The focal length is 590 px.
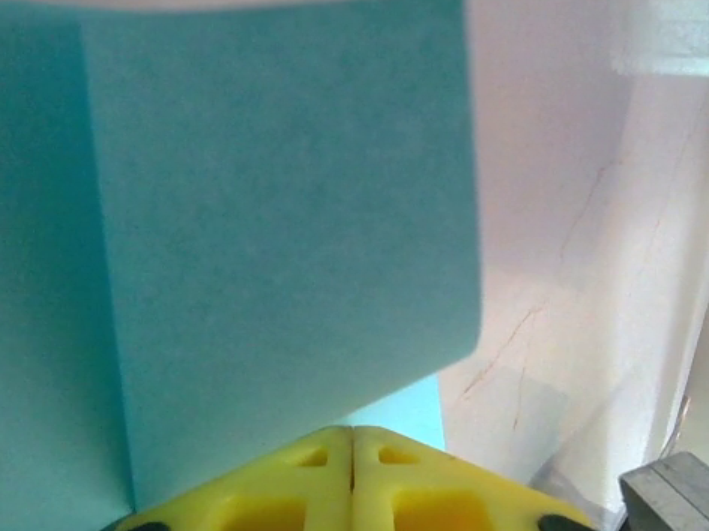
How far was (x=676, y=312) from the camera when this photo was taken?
382 millimetres

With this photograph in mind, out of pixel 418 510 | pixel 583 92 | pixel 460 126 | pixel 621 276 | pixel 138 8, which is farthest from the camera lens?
pixel 621 276

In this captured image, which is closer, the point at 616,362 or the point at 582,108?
the point at 582,108

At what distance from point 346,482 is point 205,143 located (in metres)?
0.04

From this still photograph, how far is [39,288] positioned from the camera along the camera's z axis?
51 millimetres

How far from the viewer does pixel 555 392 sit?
0.20 metres

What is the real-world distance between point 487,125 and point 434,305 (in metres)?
0.04

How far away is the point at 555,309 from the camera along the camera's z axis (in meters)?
0.17

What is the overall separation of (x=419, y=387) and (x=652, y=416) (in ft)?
1.20

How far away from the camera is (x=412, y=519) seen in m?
0.07

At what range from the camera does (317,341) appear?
0.09 m

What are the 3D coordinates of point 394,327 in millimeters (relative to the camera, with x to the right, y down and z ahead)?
(7, 11, 101)

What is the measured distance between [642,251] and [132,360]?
239 millimetres

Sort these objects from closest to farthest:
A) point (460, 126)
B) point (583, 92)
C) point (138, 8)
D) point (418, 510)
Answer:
1. point (138, 8)
2. point (418, 510)
3. point (460, 126)
4. point (583, 92)

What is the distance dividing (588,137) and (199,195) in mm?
126

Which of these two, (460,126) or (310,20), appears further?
(460,126)

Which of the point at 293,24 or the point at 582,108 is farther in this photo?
the point at 582,108

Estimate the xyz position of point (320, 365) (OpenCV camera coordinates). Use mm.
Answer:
(-5, 15, 87)

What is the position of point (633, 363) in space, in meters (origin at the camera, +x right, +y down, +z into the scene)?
(0.142, 0.050, 0.305)

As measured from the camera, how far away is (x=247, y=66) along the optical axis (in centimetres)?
6.2

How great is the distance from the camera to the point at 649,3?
171 mm

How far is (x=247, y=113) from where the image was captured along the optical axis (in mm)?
64
